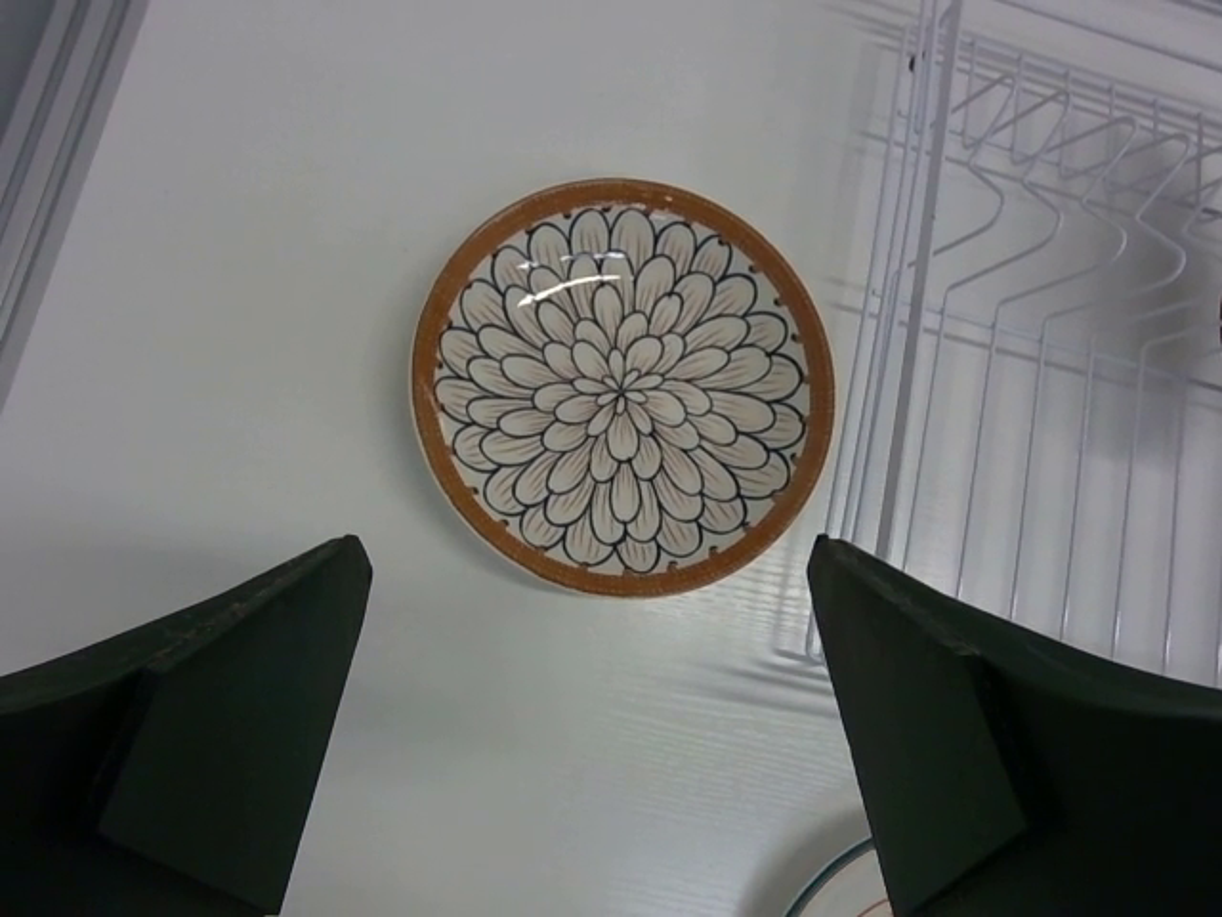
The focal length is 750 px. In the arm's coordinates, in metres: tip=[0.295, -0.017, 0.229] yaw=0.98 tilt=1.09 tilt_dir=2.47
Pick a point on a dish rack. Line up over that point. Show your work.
Dish rack: pixel (1028, 459)
Going straight down, the gripper lands at: (531, 595)
Offset right in the image: about 0.275 m
Offset up in the image: about 0.074 m
Image right, in the arm's axes = (cos(yaw), sin(yaw)) = (cos(0.98), sin(0.98)) = (0.557, 0.830)
Image up, in the arm's axes = (-sin(yaw), cos(yaw)) = (-0.830, 0.557)
Move = offset right * image right + offset up * image up = 0.275 * (0.557, 0.830) + 0.074 * (-0.830, 0.557) = (0.092, 0.269) m
Goal = tip + move = (0.295, -0.017) + (0.092, 0.269) = (0.387, 0.252) m
Length of the move = sqrt(0.092^2 + 0.269^2) = 0.284 m
Lined up before moving (within 0.02 m)? 0.284 >= 0.02, so no
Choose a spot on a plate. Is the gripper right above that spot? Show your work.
Plate: pixel (621, 362)
Going straight down, the gripper lands at: (531, 595)
Offset right in the image: about 0.043 m
Offset up in the image: about 0.118 m
Image right, in the arm's axes = (cos(yaw), sin(yaw)) = (cos(0.98), sin(0.98)) = (0.557, 0.830)
Image up, in the arm's axes = (-sin(yaw), cos(yaw)) = (-0.830, 0.557)
Move = offset right * image right + offset up * image up = 0.043 * (0.557, 0.830) + 0.118 * (-0.830, 0.557) = (-0.074, 0.101) m
Goal = tip + move = (0.295, -0.017) + (-0.074, 0.101) = (0.221, 0.084) m
Length of the move = sqrt((-0.074)^2 + 0.101^2) = 0.125 m
Lined up (within 0.02 m)? 0.125 >= 0.02, so no
